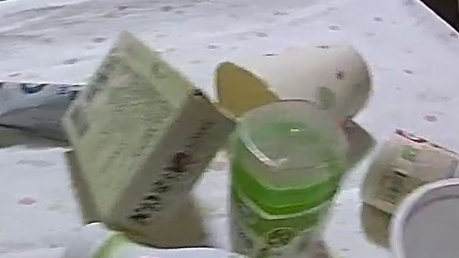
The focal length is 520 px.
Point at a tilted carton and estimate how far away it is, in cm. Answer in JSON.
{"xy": [140, 141], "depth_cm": 23.9}
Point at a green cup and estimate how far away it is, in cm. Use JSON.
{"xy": [287, 179], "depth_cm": 22.5}
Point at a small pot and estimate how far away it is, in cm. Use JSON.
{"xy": [420, 170], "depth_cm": 25.4}
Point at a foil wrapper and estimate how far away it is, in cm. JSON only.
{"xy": [2, 103], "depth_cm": 33.6}
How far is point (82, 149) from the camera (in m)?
0.282
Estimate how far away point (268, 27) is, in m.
0.463
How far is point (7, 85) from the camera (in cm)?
34.2
